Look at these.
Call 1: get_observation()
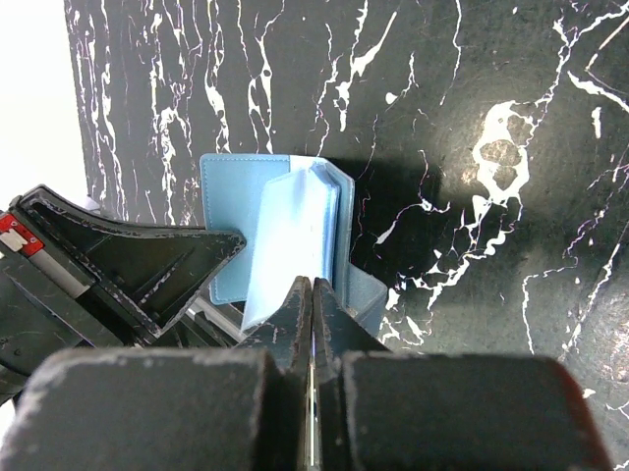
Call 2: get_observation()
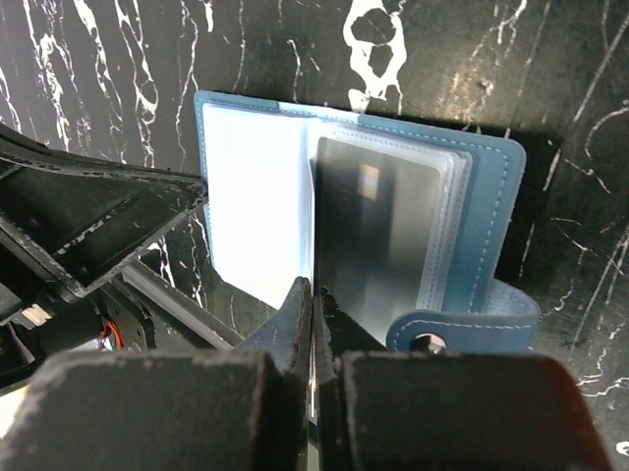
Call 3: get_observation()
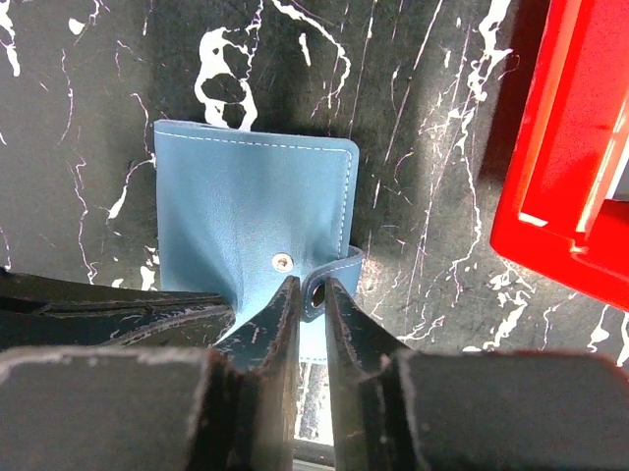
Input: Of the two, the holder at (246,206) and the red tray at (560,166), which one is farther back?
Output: the holder
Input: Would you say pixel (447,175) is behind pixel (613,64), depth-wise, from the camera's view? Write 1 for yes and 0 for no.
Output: 1
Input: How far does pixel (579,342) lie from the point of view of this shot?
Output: 17.5 cm
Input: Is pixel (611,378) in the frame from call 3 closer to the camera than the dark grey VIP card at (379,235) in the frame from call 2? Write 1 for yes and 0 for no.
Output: 1
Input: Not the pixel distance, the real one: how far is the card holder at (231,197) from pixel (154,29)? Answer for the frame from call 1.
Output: 20.0 cm
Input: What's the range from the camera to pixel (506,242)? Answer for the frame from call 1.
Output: 17.4 cm
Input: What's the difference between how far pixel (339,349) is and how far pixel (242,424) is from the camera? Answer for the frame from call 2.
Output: 4.9 cm
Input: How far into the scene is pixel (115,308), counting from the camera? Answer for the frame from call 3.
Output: 12.4 cm
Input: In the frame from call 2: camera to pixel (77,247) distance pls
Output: 18.4 cm
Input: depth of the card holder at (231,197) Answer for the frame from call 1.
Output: 24.3 cm
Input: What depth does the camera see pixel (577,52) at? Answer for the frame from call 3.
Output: 10.3 cm
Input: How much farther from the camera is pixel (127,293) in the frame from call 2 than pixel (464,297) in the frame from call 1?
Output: 15.5 cm
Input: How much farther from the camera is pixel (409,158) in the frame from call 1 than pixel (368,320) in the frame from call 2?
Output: 3.6 cm
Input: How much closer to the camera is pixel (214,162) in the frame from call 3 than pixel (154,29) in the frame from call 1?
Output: 18.9 cm
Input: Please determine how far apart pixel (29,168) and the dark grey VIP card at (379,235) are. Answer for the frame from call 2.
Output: 15.5 cm
